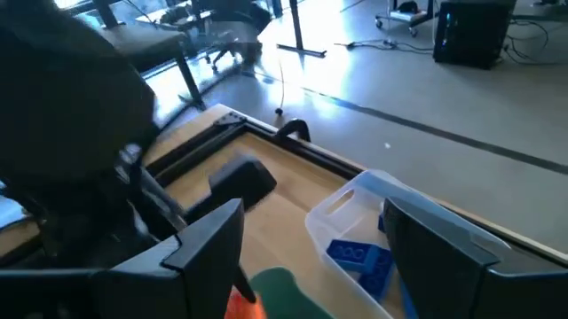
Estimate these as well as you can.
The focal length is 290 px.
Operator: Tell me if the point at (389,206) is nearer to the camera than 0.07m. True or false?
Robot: false
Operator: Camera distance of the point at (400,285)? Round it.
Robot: Its depth is about 0.36m.
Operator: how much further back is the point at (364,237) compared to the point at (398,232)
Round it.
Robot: Around 0.33m, I think.
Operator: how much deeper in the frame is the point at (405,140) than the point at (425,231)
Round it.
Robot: It's 1.80m deeper.
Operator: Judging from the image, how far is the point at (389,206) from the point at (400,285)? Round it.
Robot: Straight line: 0.31m.
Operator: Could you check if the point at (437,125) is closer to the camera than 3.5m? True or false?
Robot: true
